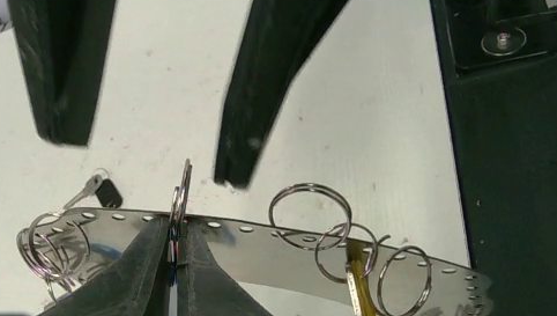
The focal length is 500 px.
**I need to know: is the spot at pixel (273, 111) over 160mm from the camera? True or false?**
false

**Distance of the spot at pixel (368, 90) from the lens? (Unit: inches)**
17.8in

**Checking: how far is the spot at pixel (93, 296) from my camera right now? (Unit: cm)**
8.3cm

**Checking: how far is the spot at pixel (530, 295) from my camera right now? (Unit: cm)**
31.6cm

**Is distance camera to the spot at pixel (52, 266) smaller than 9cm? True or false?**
false

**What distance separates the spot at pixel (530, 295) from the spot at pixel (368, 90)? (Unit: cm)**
20.6cm

